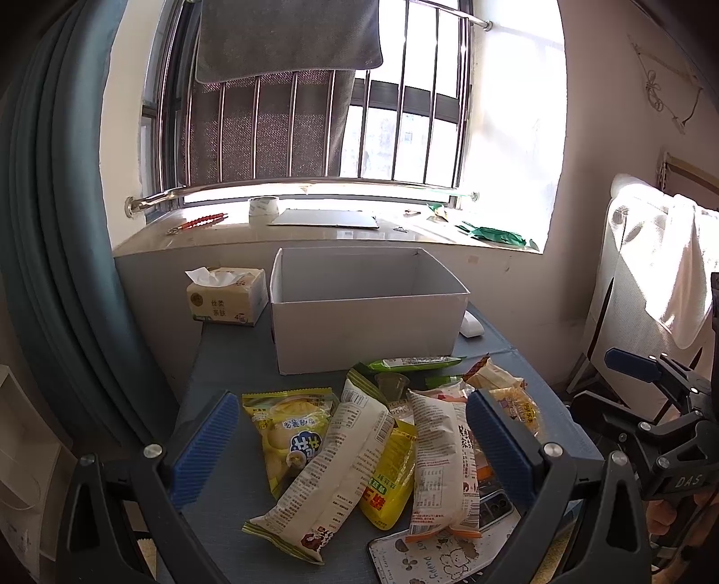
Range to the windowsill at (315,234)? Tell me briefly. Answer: Roughly 60.1 centimetres.
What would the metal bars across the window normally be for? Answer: They are normally there for safety, to stop people falling out or getting in.
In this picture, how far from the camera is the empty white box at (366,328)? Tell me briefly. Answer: 38.7 centimetres or so.
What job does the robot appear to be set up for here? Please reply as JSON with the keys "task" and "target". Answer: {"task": "picking up packaged items from the table, probably to pack them", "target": "open white box"}
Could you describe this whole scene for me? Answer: A table by a bright, barred window holds a pile of snack-like packages, an open white box and a pack of tissues. Dark gripper jaws reach in from both sides at the front. A blue-grey curtain hangs on the left, and pale cloth is draped on the right.
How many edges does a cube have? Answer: Twelve edges
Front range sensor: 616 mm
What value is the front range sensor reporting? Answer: 616 mm
